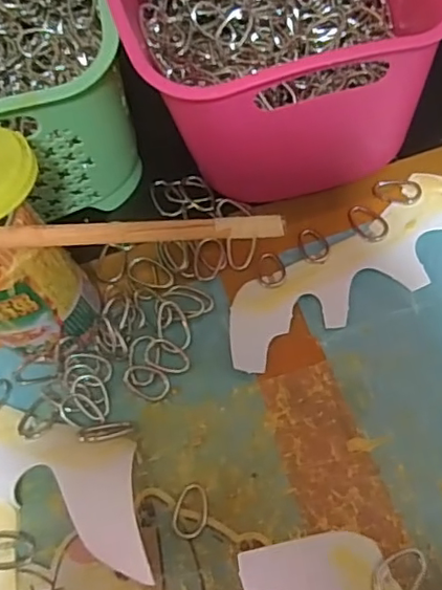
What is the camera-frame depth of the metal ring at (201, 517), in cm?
33.0
